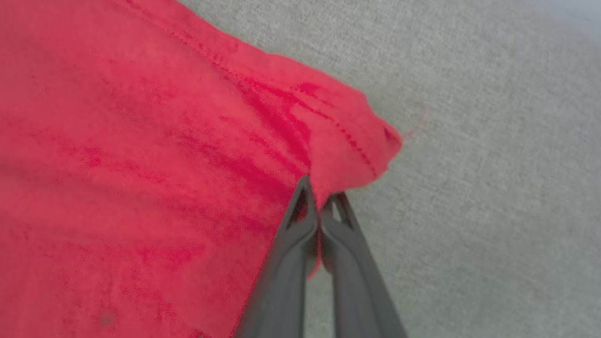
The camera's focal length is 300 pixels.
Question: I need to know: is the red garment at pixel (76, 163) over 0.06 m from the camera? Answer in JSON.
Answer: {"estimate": true}

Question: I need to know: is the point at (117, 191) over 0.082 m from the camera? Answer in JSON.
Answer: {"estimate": true}

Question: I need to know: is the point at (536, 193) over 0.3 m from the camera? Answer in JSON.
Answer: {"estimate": false}

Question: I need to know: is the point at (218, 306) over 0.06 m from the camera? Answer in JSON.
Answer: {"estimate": true}

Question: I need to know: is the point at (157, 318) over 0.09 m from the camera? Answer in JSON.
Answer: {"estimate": true}

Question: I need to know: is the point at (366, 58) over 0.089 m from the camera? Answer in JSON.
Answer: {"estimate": true}

